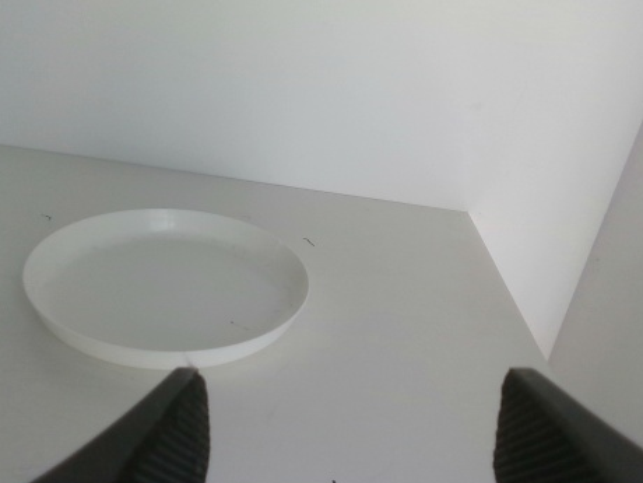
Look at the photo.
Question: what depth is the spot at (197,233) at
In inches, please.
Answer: 20.3

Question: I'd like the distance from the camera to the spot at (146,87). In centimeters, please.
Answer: 60.3

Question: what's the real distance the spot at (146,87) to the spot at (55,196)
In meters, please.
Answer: 0.136

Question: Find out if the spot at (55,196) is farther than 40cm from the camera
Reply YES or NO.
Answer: YES

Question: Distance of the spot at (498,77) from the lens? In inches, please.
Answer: 23.6

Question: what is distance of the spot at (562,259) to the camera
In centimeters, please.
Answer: 69.4

